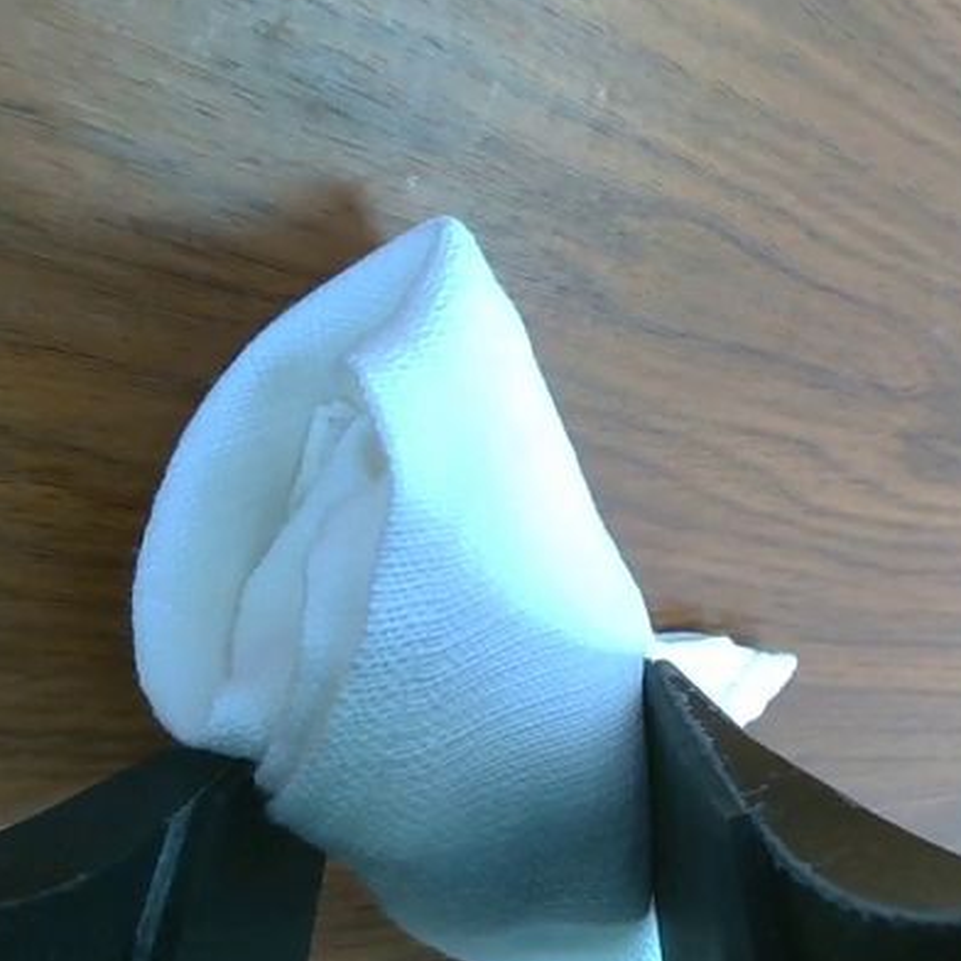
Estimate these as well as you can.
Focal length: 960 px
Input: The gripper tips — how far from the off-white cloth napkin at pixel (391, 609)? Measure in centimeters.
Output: Something like 5.3 centimeters.
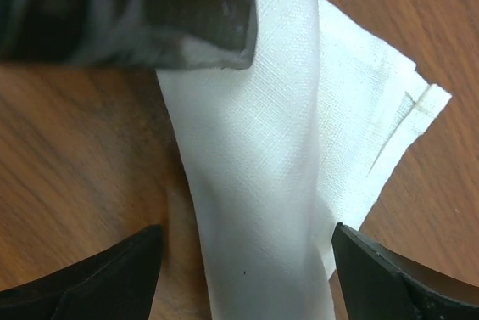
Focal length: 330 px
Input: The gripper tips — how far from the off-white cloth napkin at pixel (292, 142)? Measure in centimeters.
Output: Something like 5.0 centimeters.
